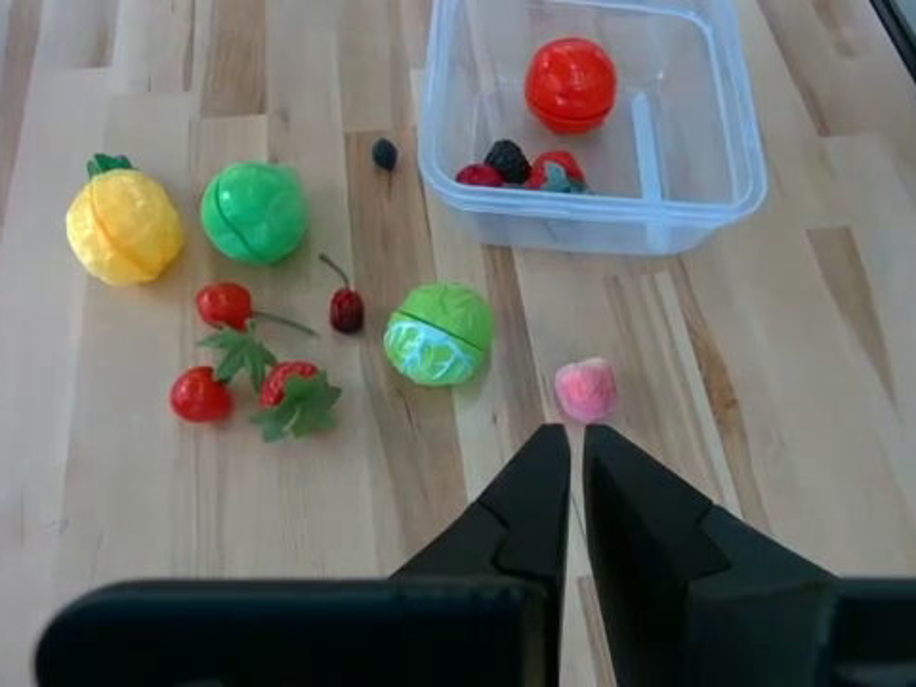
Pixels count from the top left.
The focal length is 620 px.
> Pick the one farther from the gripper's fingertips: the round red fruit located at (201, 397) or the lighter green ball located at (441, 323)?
the round red fruit
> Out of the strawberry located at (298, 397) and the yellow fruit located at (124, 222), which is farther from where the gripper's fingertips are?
the yellow fruit
